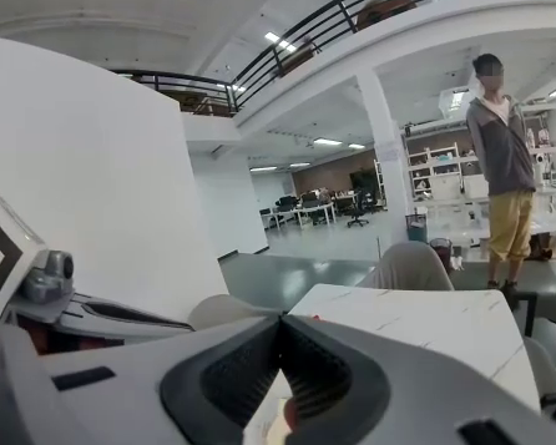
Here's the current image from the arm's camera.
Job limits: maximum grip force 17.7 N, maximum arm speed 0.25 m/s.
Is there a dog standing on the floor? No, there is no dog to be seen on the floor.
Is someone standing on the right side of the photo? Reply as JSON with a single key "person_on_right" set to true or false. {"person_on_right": true}
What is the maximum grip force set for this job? The maximum grip force is 17.7 N.
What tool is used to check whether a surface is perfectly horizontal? A spirit level
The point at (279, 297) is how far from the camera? approximately 2.19 m
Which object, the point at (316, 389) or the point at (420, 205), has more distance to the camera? the point at (420, 205)
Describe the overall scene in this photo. The photo shows a large, bright indoor workspace with white walls, an upper level with a dark railing, and desks and chairs in the background. A white marbled table is in front of the camera, and a person stands off to the right. Black and grey gripper parts fill the bottom of the view.
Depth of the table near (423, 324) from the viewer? approximately 0.39 m
